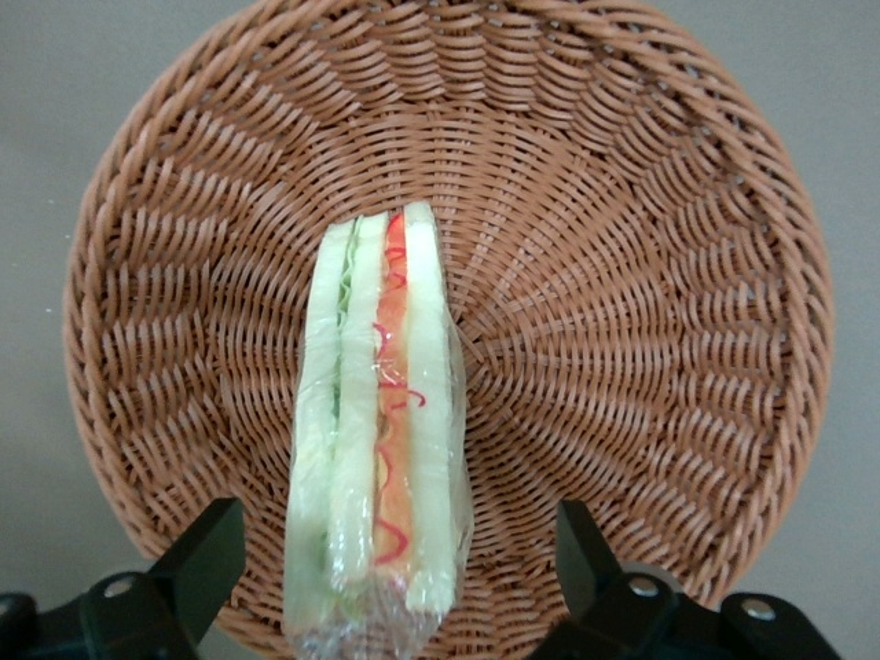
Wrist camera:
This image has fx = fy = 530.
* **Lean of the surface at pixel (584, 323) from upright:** 87°
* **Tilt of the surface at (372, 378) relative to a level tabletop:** 40°
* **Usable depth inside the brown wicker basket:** 5 cm
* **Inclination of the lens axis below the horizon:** 80°
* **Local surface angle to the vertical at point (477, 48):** 33°
